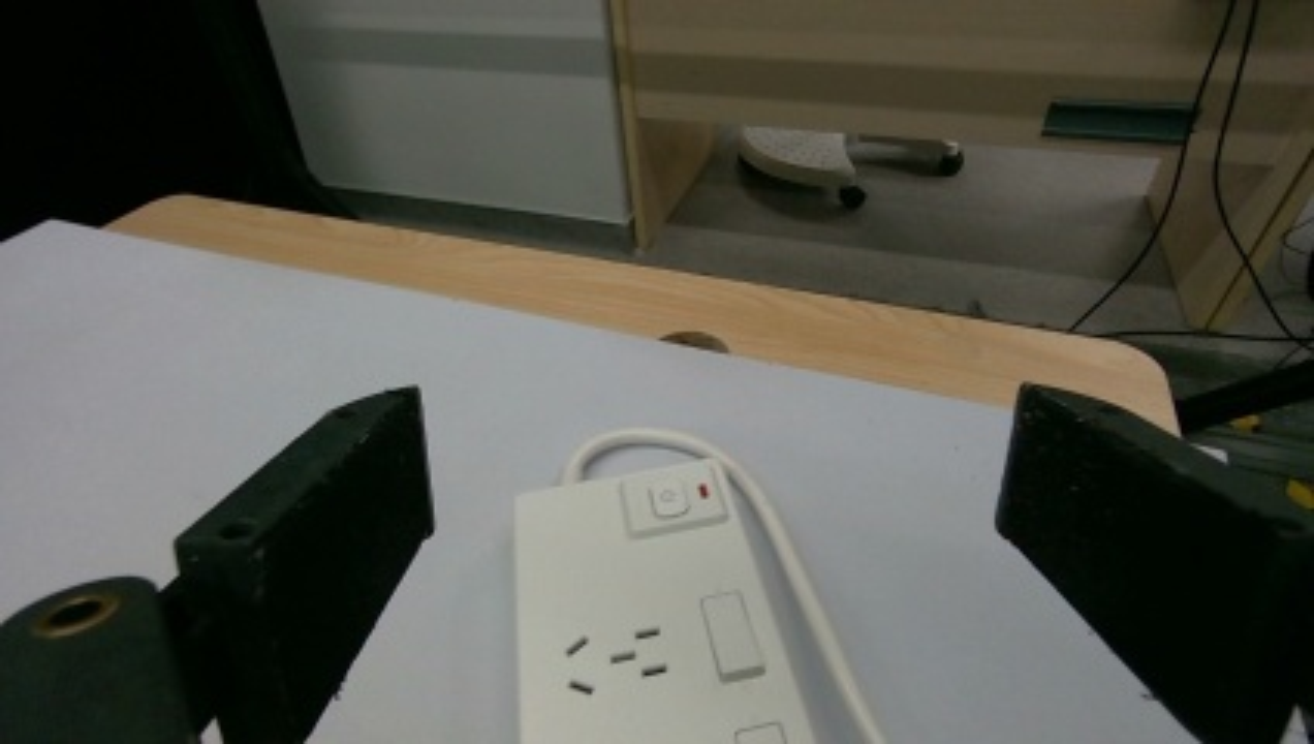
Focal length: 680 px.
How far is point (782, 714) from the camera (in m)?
0.20
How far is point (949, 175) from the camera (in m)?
1.90
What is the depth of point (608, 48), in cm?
137.8
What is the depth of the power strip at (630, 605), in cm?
23.0
